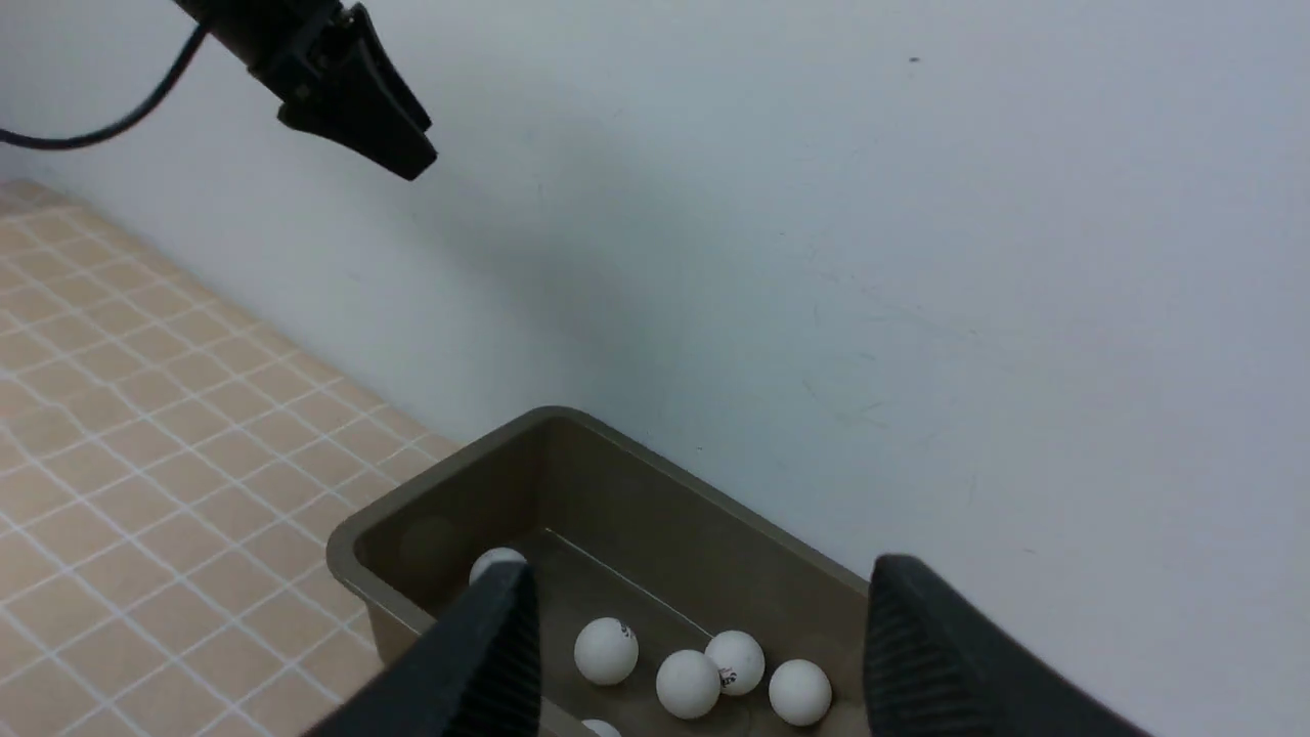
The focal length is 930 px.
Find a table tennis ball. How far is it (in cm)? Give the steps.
Position in the image: (607, 638)
Opposite edges: (587, 679), (624, 624)
Span in pixels = √((624 - 587)² + (679 - 624)²) = 66 px
Real span ≈ 4.0 cm
Distance = focal length · real span / span in pixels = 930 · 4.0 / 66 = 56.4 cm
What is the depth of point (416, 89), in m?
0.652
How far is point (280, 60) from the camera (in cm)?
42.8
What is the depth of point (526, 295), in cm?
67.4
